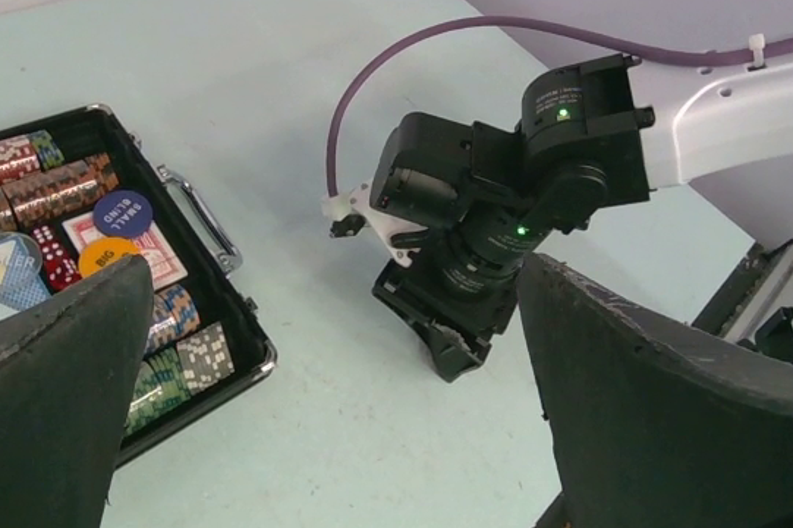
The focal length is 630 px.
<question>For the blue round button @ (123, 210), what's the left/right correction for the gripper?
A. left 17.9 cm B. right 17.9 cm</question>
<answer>A</answer>
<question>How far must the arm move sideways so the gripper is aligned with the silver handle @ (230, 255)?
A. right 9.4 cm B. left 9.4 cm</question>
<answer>B</answer>
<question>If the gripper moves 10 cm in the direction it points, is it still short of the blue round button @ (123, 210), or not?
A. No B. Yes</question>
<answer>B</answer>
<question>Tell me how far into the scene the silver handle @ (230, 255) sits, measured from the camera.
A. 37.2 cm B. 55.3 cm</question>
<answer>B</answer>
